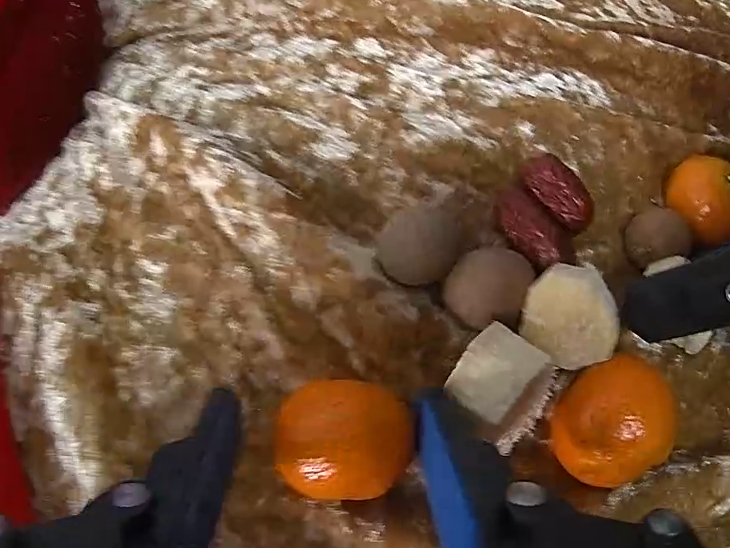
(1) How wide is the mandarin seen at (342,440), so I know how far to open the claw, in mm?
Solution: roughly 33 millimetres
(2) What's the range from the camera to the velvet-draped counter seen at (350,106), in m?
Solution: Roughly 0.167 metres.
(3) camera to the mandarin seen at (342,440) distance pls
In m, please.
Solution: Estimated at 0.104 metres.
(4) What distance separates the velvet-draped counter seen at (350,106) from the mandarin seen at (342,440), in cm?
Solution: They're about 11.4 centimetres apart.
